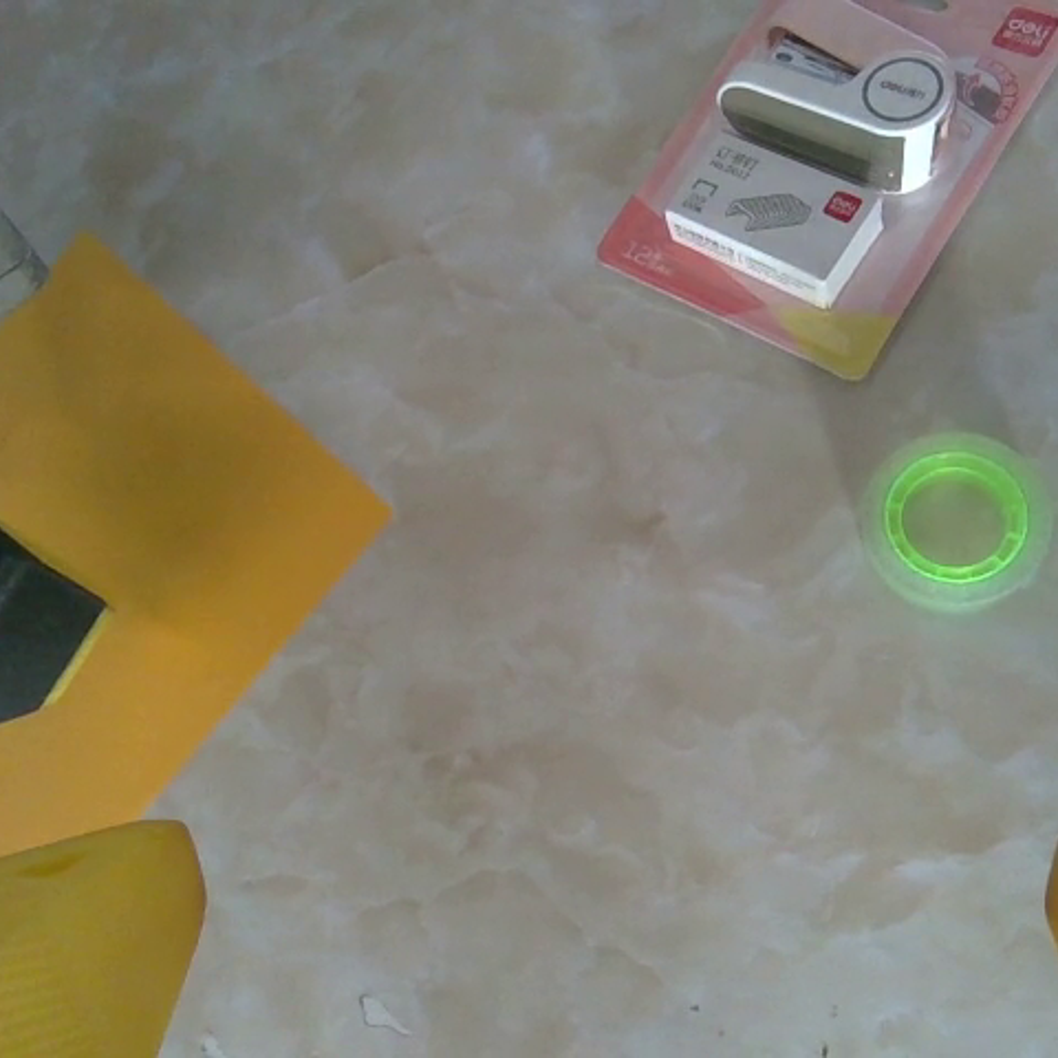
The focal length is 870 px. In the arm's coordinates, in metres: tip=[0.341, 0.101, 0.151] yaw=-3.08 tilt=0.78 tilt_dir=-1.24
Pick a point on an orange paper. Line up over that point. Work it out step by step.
Orange paper: at (124, 450)
Where the gripper would land: (766, 828)
Offset right in the picture ≈ -0.216 m
Offset up in the picture ≈ 0.127 m
Picture right, in the arm's axes = (cos(yaw), sin(yaw)) = (cos(-3.08), sin(-3.08)) = (-0.998, -0.062)
Picture up, in the arm's axes = (-sin(yaw), cos(yaw)) = (0.062, -0.998)
Move = offset right × picture right + offset up × picture up = -0.216 × (-0.998, -0.062) + 0.127 × (0.062, -0.998) = (0.223, -0.113) m
Target = tip + move = (0.341, 0.101) + (0.223, -0.113) = (0.564, -0.012) m
Length of the move = √(0.223² + (-0.113)²) = 0.250 m
Lined up before the move (within 0.02 m)? 0.250 ≥ 0.02, so no
